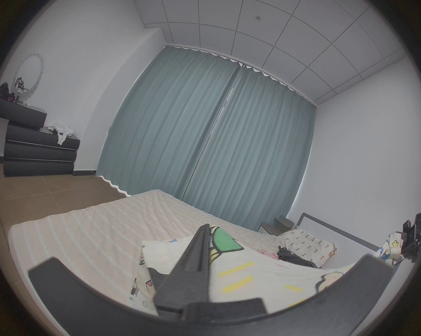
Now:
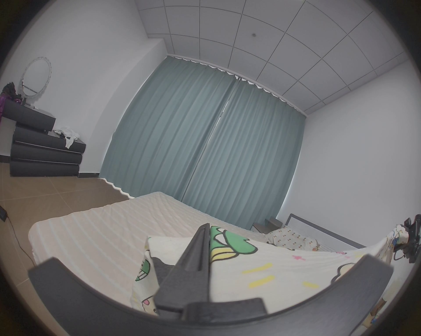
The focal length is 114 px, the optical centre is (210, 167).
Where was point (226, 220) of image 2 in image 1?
[232, 220]
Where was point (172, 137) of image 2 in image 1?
[171, 129]
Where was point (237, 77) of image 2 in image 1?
[242, 64]
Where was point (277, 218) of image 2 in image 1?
[287, 217]
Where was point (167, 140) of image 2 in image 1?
[166, 133]
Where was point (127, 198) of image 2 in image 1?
[123, 196]
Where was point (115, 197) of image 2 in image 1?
[112, 195]
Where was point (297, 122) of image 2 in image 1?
[307, 113]
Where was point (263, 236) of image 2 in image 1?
[274, 239]
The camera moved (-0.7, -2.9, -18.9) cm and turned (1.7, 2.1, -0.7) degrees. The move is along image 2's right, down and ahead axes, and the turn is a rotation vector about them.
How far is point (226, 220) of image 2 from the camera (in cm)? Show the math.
Match in image 1: (232, 220)
Lens distortion: small
With the camera's turn undone = (232, 220) rotated by (-1.7, -2.1, 0.7) degrees = (227, 224)
Disparity in y = 224 - 220 = 4 px, too small to triangulate
Depth ≈ 172.9 cm
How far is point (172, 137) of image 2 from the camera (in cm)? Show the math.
Match in image 1: (171, 129)
Lens distortion: small
With the camera's turn undone = (171, 129) rotated by (-1.7, -2.1, 0.7) degrees = (167, 132)
Disparity in x = 167 - 172 = -5 px, too small to triangulate
Depth ≈ 172.4 cm
